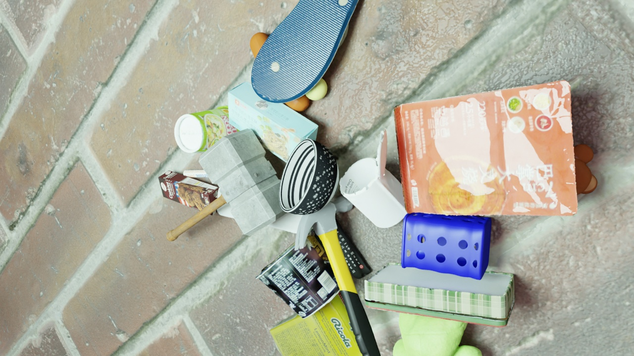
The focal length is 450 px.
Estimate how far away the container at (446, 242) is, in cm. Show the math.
Edge pixels: (401, 246), (490, 246)
Physical size ~ 13.2 cm
Size in the image = 490 - 401 = 89 px
Distance from the camera = focal length * physical size / size in the image = 450 * 13.2 / 89 = 66.7 cm
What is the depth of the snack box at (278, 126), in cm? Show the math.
Edge pixels: (233, 88), (316, 139)
Physical size ~ 17.3 cm
Size in the image = sqrt((316 - 233)**2 + (139 - 88)**2) = 97 px
Distance from the camera = focal length * physical size / size in the image = 450 * 17.3 / 97 = 80.3 cm
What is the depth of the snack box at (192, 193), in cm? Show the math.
Edge pixels: (158, 176), (217, 198)
Physical size ~ 13.0 cm
Size in the image = sqrt((217 - 158)**2 + (198 - 176)**2) = 63 px
Distance from the camera = focal length * physical size / size in the image = 450 * 13.0 / 63 = 92.9 cm
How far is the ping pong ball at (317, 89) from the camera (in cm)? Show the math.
Edge pixels: (308, 98), (325, 81)
Physical size ~ 4.2 cm
Size in the image = sqrt((325 - 308)**2 + (98 - 81)**2) = 24 px
Distance from the camera = focal length * physical size / size in the image = 450 * 4.2 / 24 = 78.8 cm
